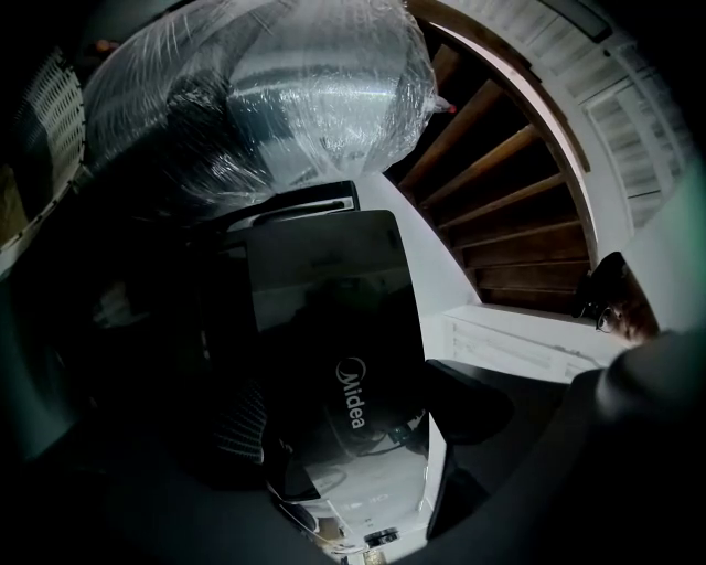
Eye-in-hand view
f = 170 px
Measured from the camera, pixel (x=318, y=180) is 47.6 cm away.
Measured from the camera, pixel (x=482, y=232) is 110.6 cm away.
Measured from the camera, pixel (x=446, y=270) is 156.9 cm away.
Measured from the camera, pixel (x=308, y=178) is 44.6 cm away.
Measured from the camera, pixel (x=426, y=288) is 157.8 cm away.
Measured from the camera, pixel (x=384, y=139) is 32.4 cm away.
